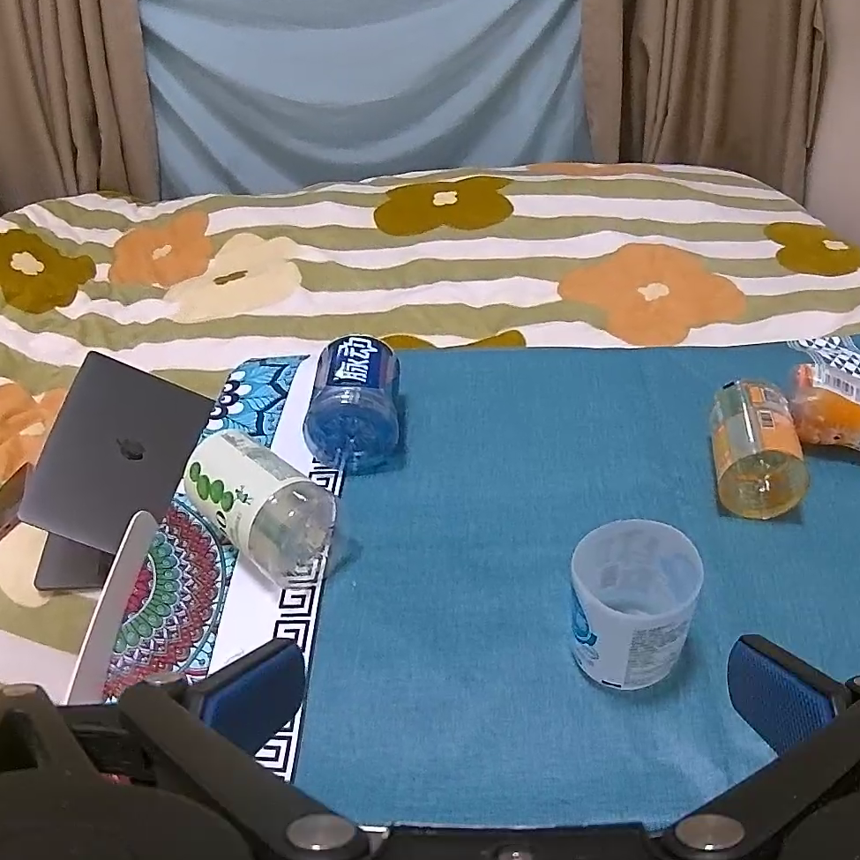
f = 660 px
<question>In this photo, which edge of the blue bottle at (350, 424) faces toward the laptop: left or right?</question>
<answer>left</answer>
<question>To start with the rightmost of the two items in the image, which should the arm pick up, the blue bottle at (350, 424) or the laptop?</question>
<answer>the blue bottle</answer>
